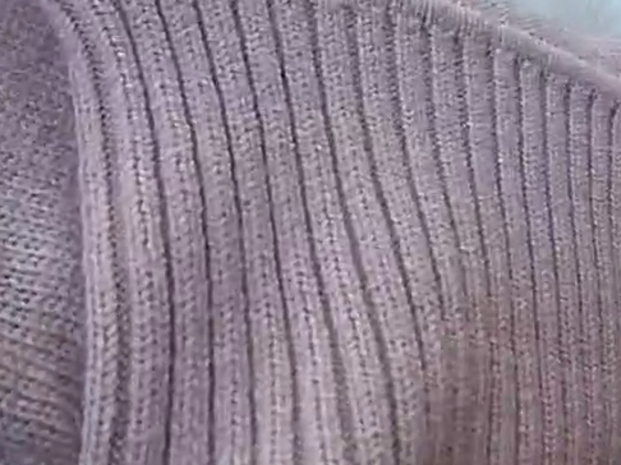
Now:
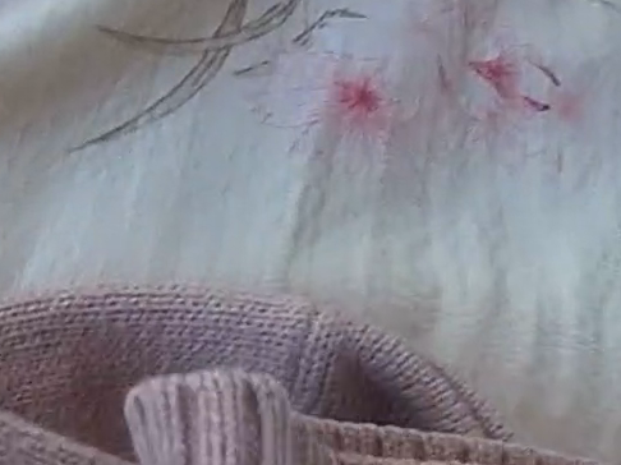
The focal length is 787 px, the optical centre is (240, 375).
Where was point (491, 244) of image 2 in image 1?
out of view
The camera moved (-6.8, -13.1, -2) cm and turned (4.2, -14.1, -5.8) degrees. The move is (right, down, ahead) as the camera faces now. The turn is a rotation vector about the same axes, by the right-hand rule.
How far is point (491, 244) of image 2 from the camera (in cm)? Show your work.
In image 1: out of view, so can't triangulate
Depth by eye ≈ 22.1 cm
